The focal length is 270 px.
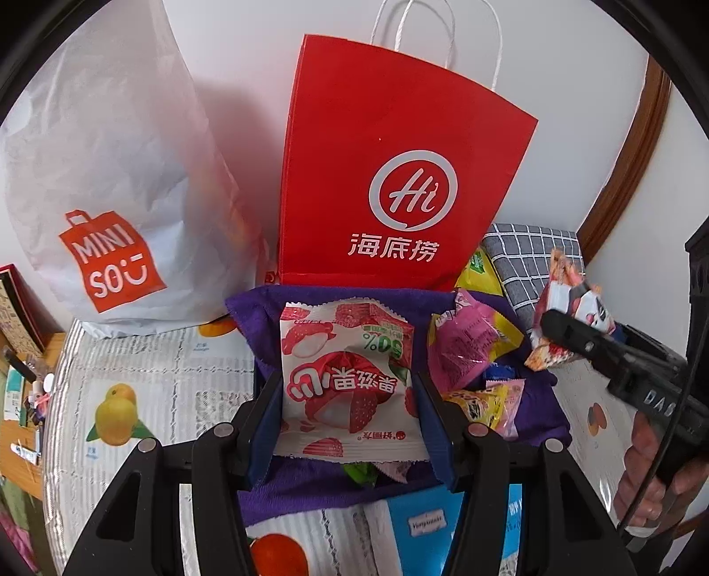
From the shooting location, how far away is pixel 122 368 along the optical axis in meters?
0.205

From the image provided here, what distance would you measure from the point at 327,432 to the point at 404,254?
22.1 centimetres

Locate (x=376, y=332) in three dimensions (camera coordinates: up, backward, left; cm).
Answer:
(-1.0, -11.5, -1.2)

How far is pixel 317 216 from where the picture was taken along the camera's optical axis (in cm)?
22.7

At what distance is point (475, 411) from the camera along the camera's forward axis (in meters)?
0.203

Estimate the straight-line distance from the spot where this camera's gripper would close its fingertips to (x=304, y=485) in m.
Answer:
0.106

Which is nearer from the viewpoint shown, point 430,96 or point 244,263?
point 430,96

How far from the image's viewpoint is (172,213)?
0.492 ft

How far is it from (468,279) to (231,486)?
37.3 cm

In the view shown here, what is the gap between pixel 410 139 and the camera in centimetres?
18.1

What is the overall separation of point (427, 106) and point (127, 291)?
28.7 cm

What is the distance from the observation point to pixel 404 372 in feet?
0.364

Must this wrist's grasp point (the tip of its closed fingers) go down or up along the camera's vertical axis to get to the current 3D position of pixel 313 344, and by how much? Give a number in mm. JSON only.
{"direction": "up", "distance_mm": 19}

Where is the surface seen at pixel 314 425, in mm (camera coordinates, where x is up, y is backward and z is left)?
(-45, -98, 13)

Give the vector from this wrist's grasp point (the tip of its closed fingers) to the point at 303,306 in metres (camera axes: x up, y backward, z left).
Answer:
(0.036, -0.002, 0.022)

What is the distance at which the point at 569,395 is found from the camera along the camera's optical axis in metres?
0.300

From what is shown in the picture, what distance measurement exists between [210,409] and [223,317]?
4.22 inches

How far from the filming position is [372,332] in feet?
0.375

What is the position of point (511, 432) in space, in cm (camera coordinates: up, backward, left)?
(-13.5, -23.6, -17.6)

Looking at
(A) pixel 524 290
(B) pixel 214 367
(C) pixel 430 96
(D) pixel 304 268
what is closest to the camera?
(C) pixel 430 96

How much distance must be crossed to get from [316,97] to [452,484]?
0.218 metres

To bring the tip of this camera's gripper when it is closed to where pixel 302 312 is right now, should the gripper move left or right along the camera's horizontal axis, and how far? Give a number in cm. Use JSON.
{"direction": "left", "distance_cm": 2.2}

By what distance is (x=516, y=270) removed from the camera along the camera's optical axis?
14.32 inches

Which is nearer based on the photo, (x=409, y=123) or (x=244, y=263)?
(x=409, y=123)

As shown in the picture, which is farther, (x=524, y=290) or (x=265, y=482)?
(x=524, y=290)

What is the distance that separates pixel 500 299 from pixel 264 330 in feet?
1.027

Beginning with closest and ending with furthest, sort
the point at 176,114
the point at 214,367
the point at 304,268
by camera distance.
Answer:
1. the point at 176,114
2. the point at 214,367
3. the point at 304,268
